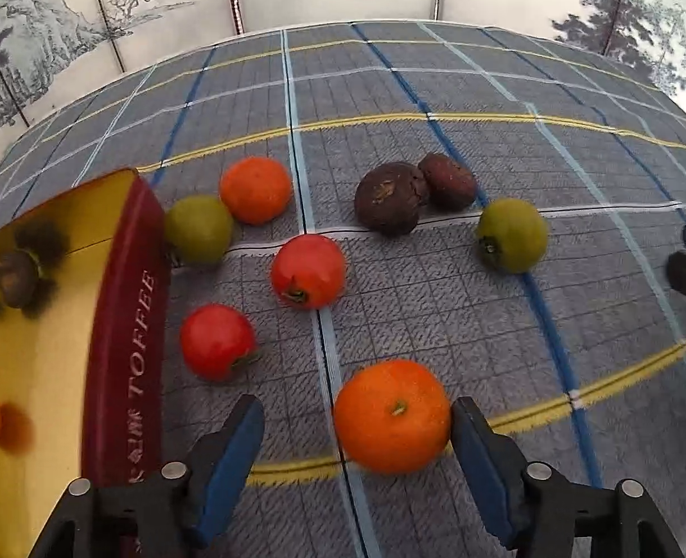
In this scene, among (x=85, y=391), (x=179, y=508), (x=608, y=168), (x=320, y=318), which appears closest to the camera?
(x=179, y=508)

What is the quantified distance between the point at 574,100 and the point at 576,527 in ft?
1.34

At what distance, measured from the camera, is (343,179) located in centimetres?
20.3

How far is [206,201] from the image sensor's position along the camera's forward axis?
159 mm

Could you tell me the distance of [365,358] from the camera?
0.14 metres

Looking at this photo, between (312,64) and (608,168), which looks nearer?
(608,168)

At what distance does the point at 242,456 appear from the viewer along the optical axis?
89 millimetres

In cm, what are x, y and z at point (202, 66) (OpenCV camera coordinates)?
(-18.5, -28.2, 36.5)

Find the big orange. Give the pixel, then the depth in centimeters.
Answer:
(391, 415), 9.9 centimeters

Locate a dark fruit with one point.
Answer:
(17, 279)

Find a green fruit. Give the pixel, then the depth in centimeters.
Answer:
(198,229), 15.3 centimeters

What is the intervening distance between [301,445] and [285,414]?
14 mm

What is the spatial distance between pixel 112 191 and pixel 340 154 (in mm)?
144

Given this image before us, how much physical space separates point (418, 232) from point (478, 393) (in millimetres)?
88

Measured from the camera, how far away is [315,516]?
0.11 meters

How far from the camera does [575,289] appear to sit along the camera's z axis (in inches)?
6.04

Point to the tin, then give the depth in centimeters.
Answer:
(129, 324), 12.2 centimeters

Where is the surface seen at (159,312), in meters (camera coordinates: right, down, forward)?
(-0.090, 0.015, 0.152)

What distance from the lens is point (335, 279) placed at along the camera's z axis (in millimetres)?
141

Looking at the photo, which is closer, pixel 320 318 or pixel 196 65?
pixel 320 318

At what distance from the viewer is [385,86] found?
0.28 meters
